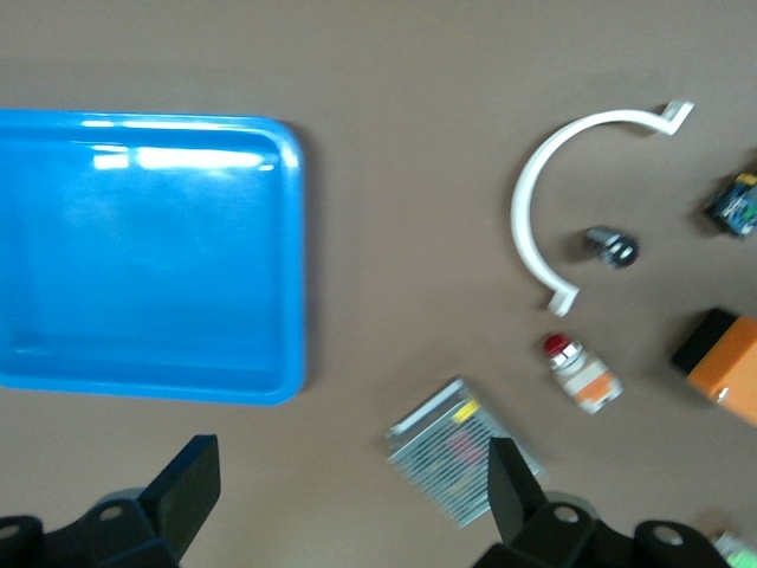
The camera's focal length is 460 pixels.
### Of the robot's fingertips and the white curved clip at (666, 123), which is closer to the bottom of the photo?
the robot's fingertips

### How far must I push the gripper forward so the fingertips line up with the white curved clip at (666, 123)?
22 cm

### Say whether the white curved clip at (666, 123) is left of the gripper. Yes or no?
no

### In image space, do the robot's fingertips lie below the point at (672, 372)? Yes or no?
yes

